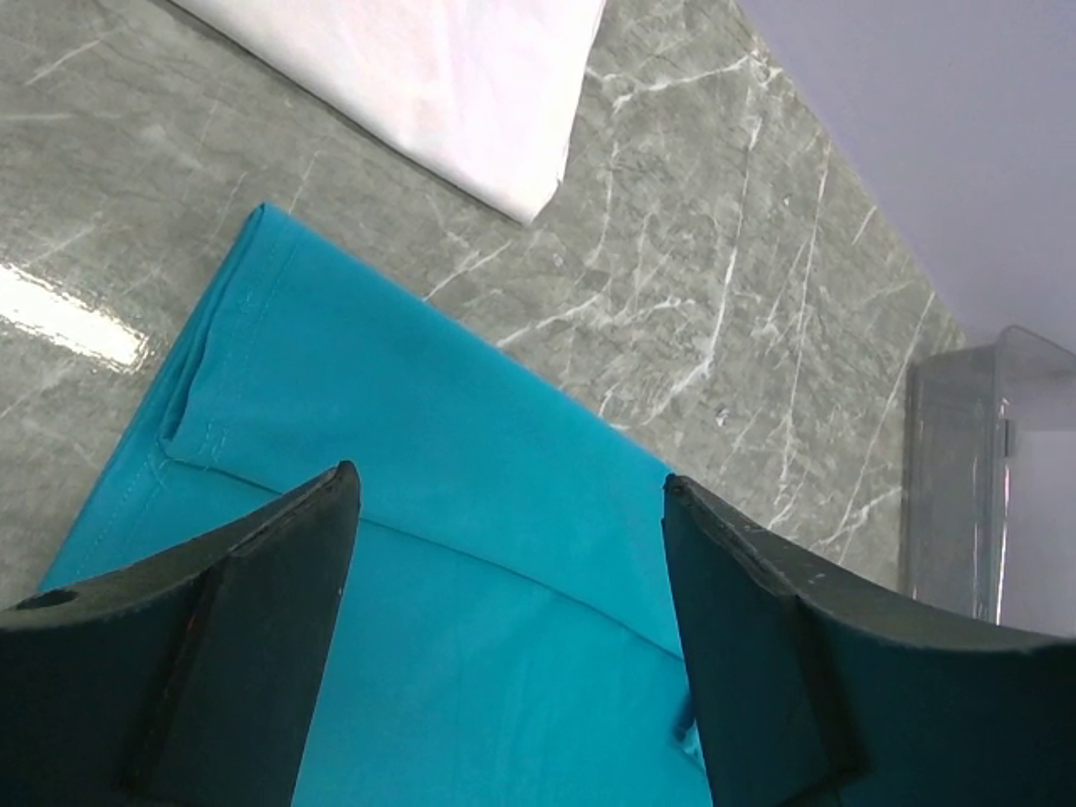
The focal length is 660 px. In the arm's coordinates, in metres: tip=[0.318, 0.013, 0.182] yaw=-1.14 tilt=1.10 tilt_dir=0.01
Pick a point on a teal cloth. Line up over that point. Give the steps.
Teal cloth: at (506, 664)
Going straight down, the gripper lands at: (281, 467)
Error right in the image ~ 0.125 m
Error up in the image ~ -0.107 m
Image right, in the arm's axes = (cos(yaw), sin(yaw)) = (cos(-1.14), sin(-1.14)) = (0.418, -0.909)
Image up, in the arm's axes = (-sin(yaw), cos(yaw)) = (0.909, 0.418)
Move = error right * image right + error up * image up = 0.125 * (0.418, -0.909) + (-0.107) * (0.909, 0.418) = (-0.045, -0.158) m
Goal = tip + move = (0.318, 0.013) + (-0.045, -0.158) = (0.273, -0.145) m
Distance to move = sqrt((-0.045)**2 + (-0.158)**2) = 0.164 m
Lined up before moving (within 0.02 m)? 0.164 >= 0.02, so no
